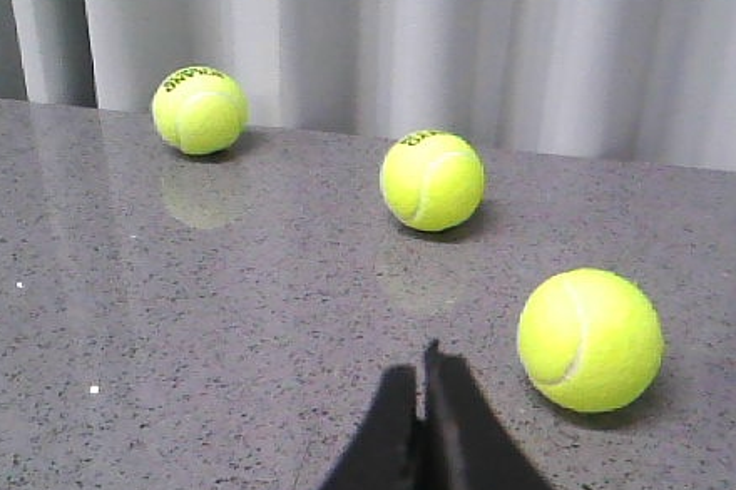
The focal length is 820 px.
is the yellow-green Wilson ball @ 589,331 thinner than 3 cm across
no
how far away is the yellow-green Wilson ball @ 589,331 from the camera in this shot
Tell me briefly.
It's 37 cm away.
